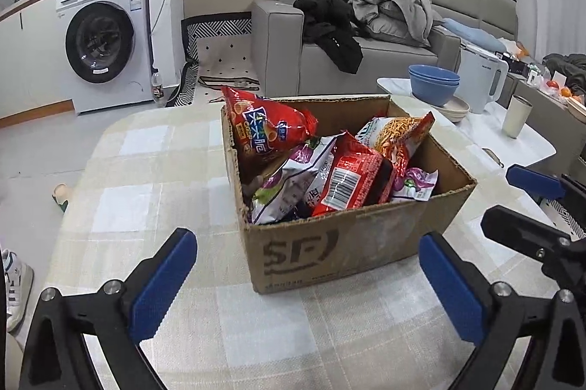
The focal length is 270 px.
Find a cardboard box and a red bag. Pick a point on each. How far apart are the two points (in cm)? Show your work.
Cardboard box: at (294, 254), depth ~ 22.1 cm
Red bag: at (267, 128), depth ~ 26.5 cm
Gap in the image plane ~ 11.8 cm
Depth gap = 26.5 - 22.1 = 4.4 cm
Distance = sqrt(gap in the image plane**2 + depth gap**2) = sqrt(11.8**2 + 4.4**2) = 12.6 cm
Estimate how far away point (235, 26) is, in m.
2.260
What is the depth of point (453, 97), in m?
1.020
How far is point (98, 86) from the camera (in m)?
1.579
